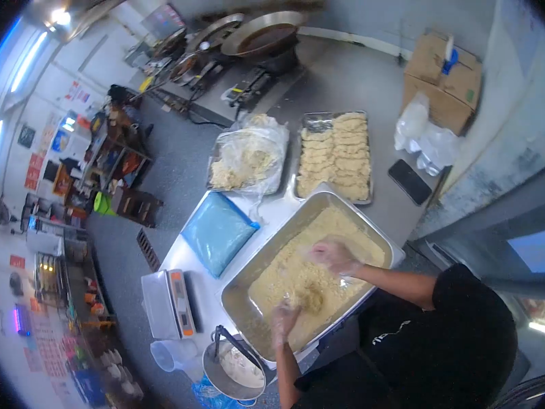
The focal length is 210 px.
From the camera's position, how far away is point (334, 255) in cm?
46.1

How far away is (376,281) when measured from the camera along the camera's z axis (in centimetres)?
41.6

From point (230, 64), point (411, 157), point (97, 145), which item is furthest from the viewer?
point (97, 145)

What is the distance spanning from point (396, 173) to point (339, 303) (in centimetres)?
47.0

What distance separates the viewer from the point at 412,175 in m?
0.60

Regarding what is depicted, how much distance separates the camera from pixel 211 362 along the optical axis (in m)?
0.55

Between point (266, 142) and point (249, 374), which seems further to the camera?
point (266, 142)

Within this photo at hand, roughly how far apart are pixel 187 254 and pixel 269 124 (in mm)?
668

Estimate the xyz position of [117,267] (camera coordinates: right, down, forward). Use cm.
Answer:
(-174.4, 68.4, 179.4)

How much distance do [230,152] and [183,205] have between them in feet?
4.59

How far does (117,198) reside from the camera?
1.93 metres

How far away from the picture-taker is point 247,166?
2.739ft

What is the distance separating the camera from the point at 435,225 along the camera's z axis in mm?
695

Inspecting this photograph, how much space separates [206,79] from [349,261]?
1314 millimetres

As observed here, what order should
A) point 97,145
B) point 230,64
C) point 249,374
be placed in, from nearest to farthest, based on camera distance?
1. point 249,374
2. point 230,64
3. point 97,145

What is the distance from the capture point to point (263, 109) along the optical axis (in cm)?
92.5

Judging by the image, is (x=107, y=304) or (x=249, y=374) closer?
(x=249, y=374)

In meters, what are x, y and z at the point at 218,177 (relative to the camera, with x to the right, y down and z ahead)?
(-0.227, -0.112, 0.849)

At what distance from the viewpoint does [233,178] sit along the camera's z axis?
2.702 feet

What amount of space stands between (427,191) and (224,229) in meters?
0.76

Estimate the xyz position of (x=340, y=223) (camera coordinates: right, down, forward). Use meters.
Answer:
(0.223, 0.063, 0.663)

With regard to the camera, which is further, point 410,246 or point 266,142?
point 410,246

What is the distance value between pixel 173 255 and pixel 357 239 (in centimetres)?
78.6
